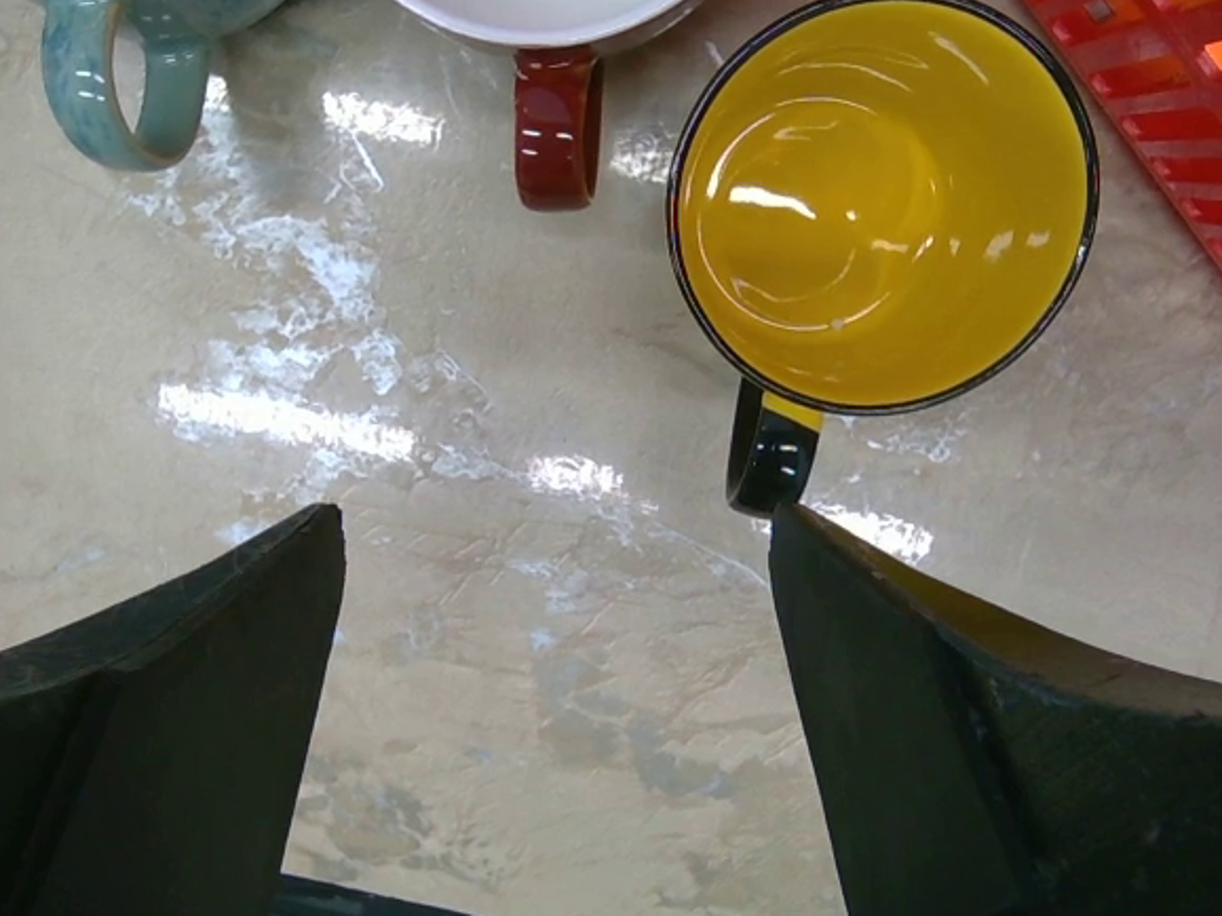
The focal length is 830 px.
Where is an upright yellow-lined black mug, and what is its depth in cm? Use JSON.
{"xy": [885, 199], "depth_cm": 24.4}
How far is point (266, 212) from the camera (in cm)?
27.5
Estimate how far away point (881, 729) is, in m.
0.096
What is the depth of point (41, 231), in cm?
28.5
